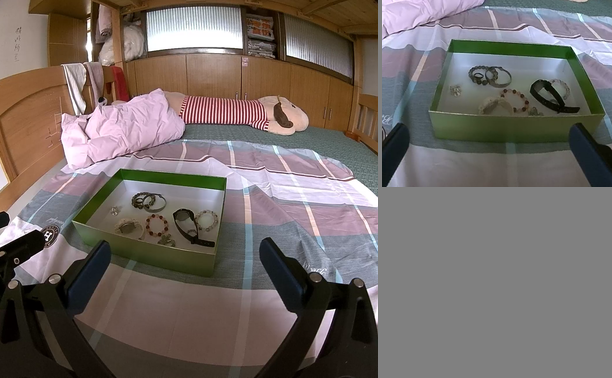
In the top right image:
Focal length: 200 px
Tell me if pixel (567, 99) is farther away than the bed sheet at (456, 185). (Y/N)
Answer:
Y
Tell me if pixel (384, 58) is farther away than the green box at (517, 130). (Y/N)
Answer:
Y
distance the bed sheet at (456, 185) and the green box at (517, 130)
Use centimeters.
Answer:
12 centimeters
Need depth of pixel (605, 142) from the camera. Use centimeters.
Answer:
33 centimeters
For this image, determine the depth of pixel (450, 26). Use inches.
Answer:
24 inches
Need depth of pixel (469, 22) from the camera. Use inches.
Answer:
25 inches
